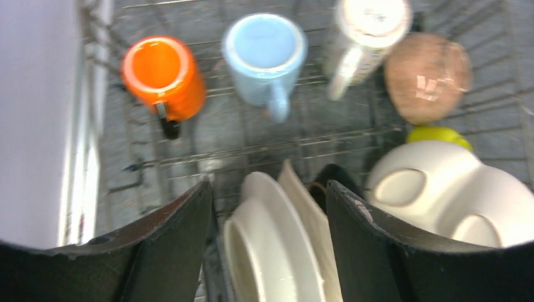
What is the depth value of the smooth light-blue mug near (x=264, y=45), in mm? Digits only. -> 334
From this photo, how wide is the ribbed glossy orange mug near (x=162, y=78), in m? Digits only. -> 0.077
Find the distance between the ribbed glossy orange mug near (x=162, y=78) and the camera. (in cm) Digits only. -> 33.1
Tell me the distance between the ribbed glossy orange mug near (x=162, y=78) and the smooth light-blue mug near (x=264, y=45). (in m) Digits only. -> 0.131
